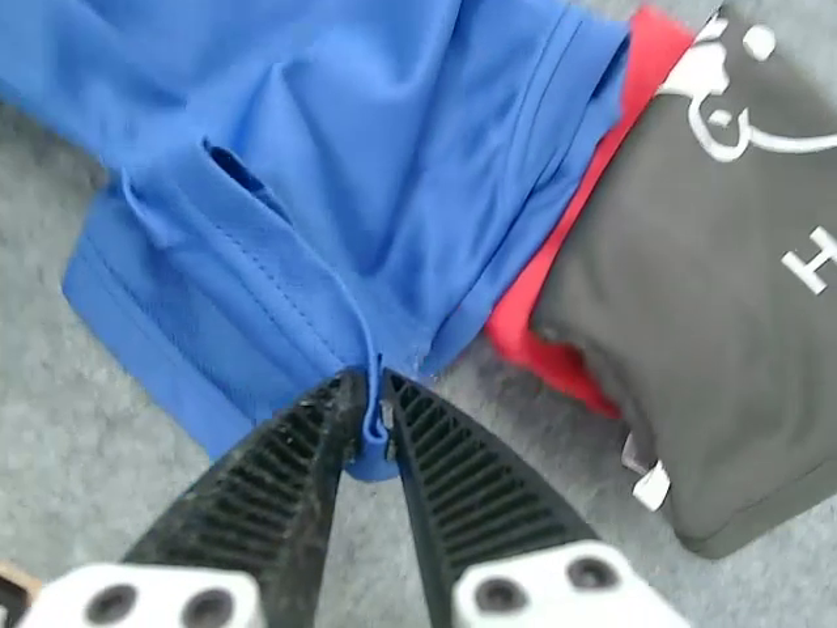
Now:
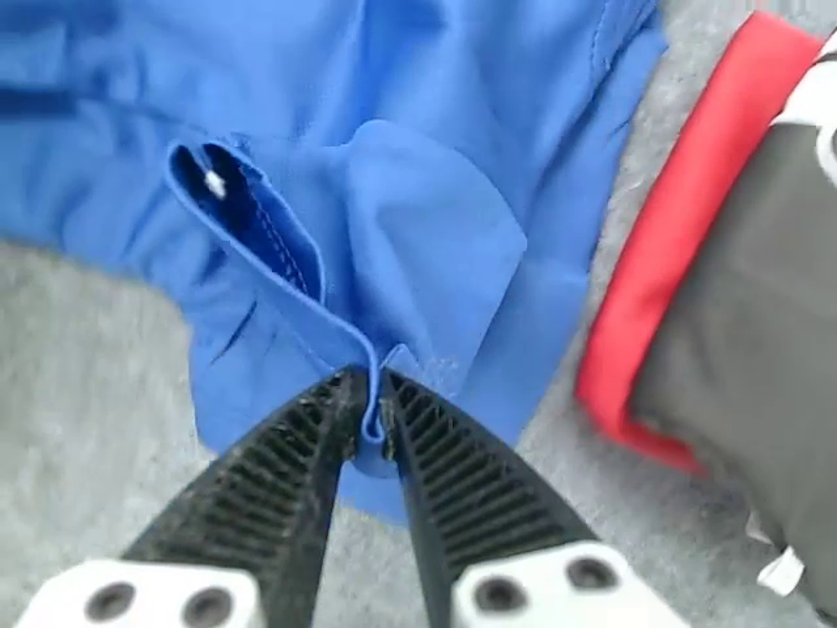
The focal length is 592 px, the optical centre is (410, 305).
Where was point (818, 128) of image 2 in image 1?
[690, 98]
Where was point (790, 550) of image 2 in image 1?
[660, 464]
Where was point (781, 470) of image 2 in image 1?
[657, 380]
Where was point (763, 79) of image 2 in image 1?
[647, 61]
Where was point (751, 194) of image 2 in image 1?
[636, 148]
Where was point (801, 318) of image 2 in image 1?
[674, 252]
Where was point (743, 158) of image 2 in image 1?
[629, 125]
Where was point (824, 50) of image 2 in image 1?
[699, 36]
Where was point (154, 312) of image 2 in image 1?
[61, 200]
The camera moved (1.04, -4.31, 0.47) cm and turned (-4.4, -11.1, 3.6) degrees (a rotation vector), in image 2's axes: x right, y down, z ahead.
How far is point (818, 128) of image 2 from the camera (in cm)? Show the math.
Same point in image 1: (690, 98)
Lens distortion: small
Corrected for the turn = (690, 98) rotated by (4.4, 11.1, -3.6) degrees = (842, -8)
Disparity in y = -8 - 128 = -136 px
Pixels from centre = -8 - 305 = -313 px
Depth = (focal length × move down - pixels from centre × move ahead) / disparity = (592 × (-4.31) - (-313) × 0.47) / (-136) = (-2551.52 - (-147.11)) / (-136) = -2404.41 / (-136) = 17.7 cm
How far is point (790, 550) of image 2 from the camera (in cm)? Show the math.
Same point in image 1: (660, 464)
Lens distortion: small
Corrected for the turn = (660, 464) rotated by (4.4, 11.1, -3.6) degrees = (812, 410)
Disparity in y = 410 - 550 = -140 px
Pixels from centre = 410 - 305 = 105 px
Depth = (focal length × move down - pixels from centre × move ahead) / disparity = (592 × (-4.31) - 105 × 0.47) / (-140) = (-2551.52 - 49.35) / (-140) = -2600.87 / (-140) = 18.6 cm
